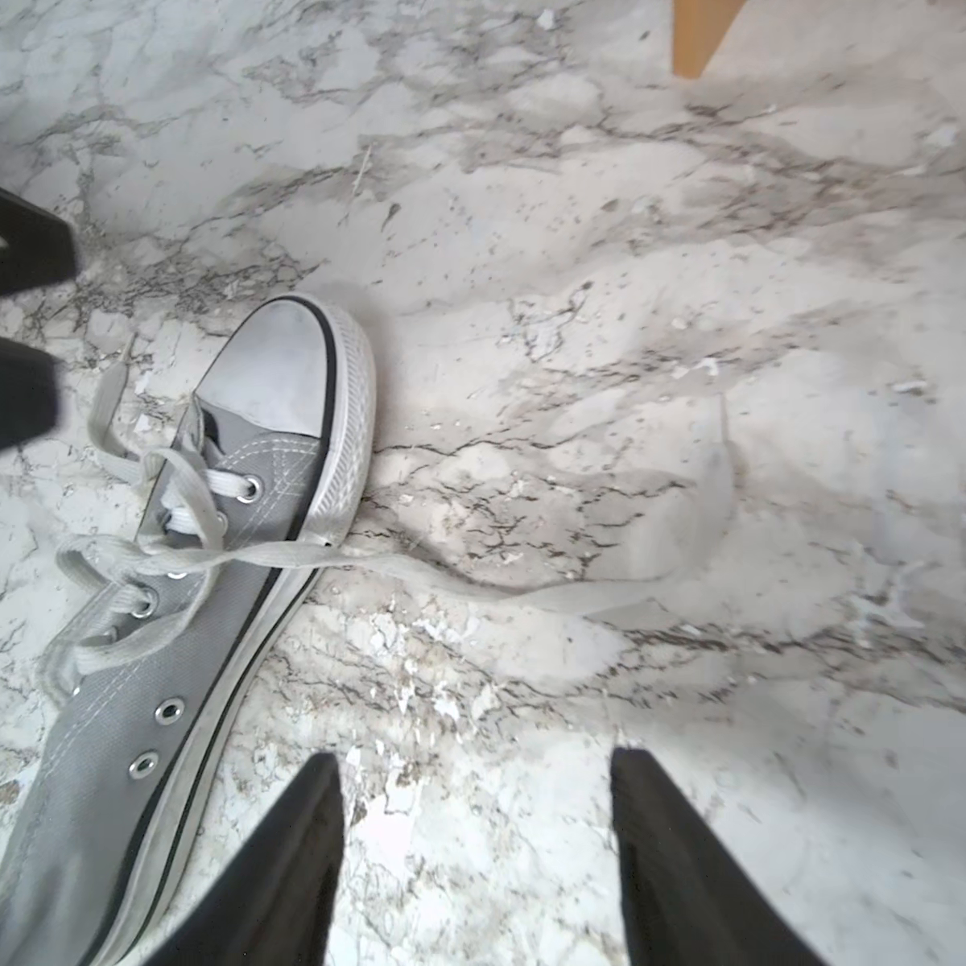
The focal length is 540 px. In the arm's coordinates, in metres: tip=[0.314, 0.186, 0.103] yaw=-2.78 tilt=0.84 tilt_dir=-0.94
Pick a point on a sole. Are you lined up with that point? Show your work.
Sole: at (344, 471)
Going straight down, the gripper lands at: (547, 739)
Gap right in the image ≈ -0.071 m
Gap up in the image ≈ 0.088 m
Image right, in the arm's axes = (cos(yaw), sin(yaw)) = (cos(-2.78), sin(-2.78)) = (-0.935, -0.354)
Image up, in the arm's axes = (-sin(yaw), cos(yaw)) = (0.354, -0.935)
Move = gap right · image right + gap up · image up = -0.071 · (-0.935, -0.354) + 0.088 · (0.354, -0.935) = (0.098, -0.057) m
Goal = tip + move = (0.314, 0.186) + (0.098, -0.057) = (0.412, 0.129) m
Distance to move = √(0.098² + (-0.057)²) = 0.113 m
Lined up (within 0.02 m)? 0.113 ≥ 0.02, so no
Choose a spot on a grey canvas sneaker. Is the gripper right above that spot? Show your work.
Grey canvas sneaker: at (199, 588)
Going straight down, the gripper lands at: (547, 739)
Gap right in the image ≈ -0.108 m
Gap up in the image ≈ 0.044 m
Image right, in the arm's axes = (cos(yaw), sin(yaw)) = (cos(-2.78), sin(-2.78)) = (-0.935, -0.354)
Image up, in the arm's axes = (-sin(yaw), cos(yaw)) = (0.354, -0.935)
Move = gap right · image right + gap up · image up = -0.108 · (-0.935, -0.354) + 0.044 · (0.354, -0.935) = (0.117, -0.003) m
Goal = tip + move = (0.314, 0.186) + (0.117, -0.003) = (0.431, 0.183) m
Distance to move = √(0.117² + (-0.003)²) = 0.117 m
Lined up (within 0.02 m)? 0.117 ≥ 0.02, so no
